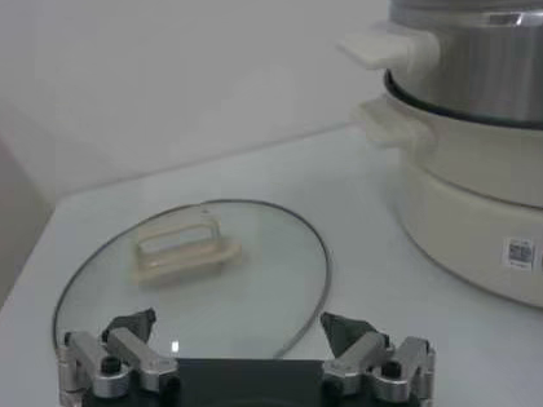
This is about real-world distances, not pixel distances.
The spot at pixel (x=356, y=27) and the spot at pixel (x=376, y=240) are 0.324 metres apart.
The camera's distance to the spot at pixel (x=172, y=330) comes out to 0.372 metres.
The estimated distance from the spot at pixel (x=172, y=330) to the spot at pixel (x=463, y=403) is 0.230 metres.
